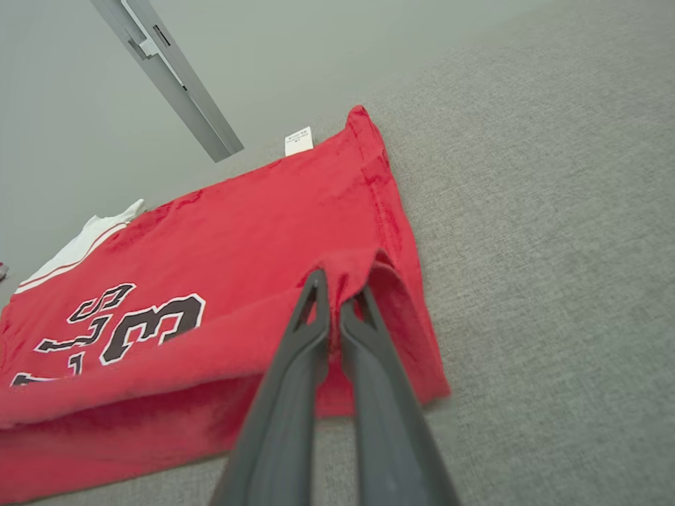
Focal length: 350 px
In the real scene, pixel (258, 183) and pixel (34, 464) are separated by 23.7 cm, point to point.
Relative to the camera, pixel (258, 183) sits at a depth of 29.9 cm.
Looking through the camera, pixel (181, 150) is about 70.1 cm away.
Seen from the camera, of pixel (215, 77) and pixel (34, 464) the further one is pixel (215, 77).
Pixel (141, 98) is at a depth of 62.4 cm.
The estimated depth of pixel (193, 93) from the camera is 63.1 cm.
